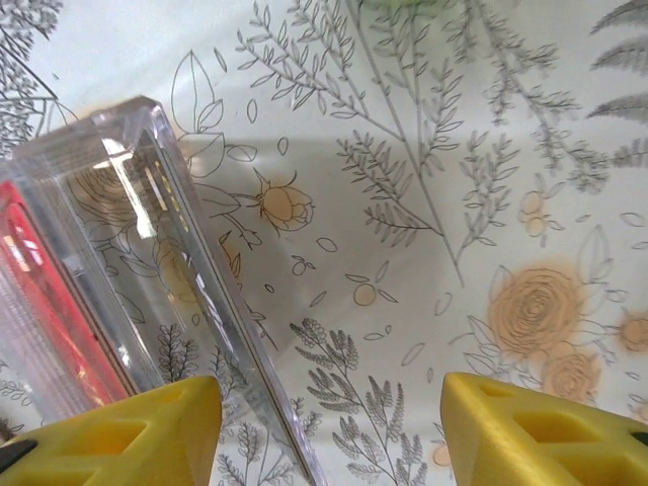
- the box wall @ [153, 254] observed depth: 13.9 cm
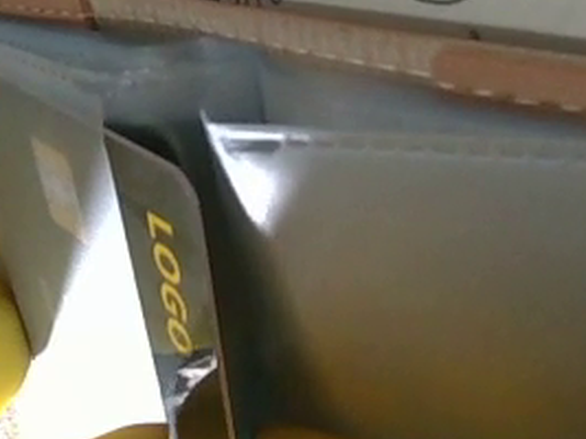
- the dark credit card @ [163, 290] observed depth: 9.1 cm
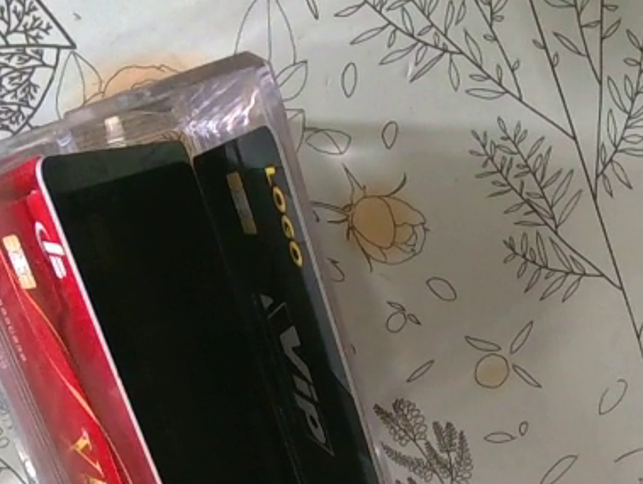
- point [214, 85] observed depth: 9.6 cm
